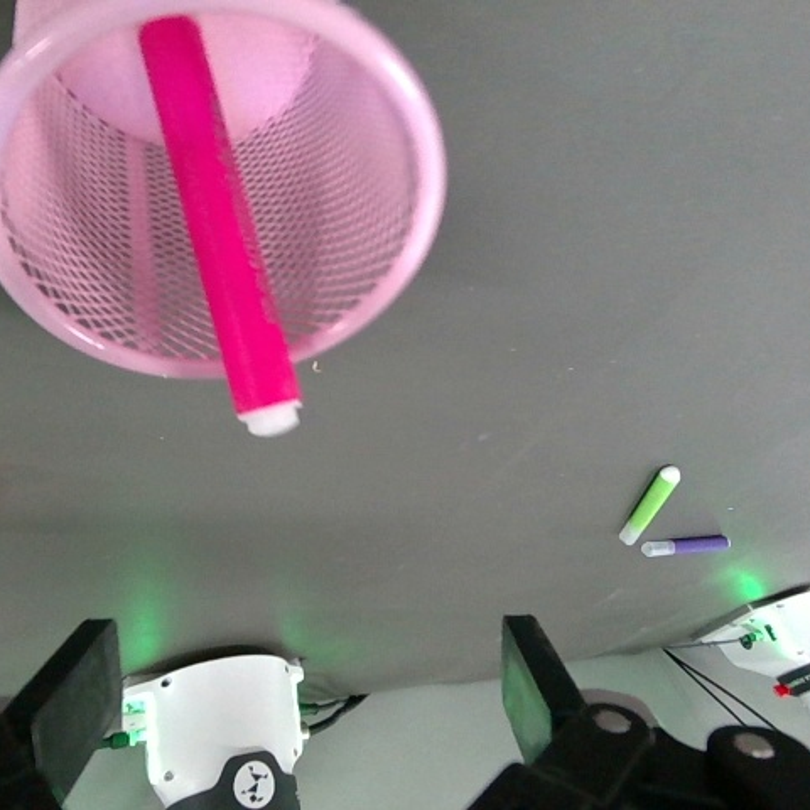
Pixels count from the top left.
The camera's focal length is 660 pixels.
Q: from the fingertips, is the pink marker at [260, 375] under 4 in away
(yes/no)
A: Yes
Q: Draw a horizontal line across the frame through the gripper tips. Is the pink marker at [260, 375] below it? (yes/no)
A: No
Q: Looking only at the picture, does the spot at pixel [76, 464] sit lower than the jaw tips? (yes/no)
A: No
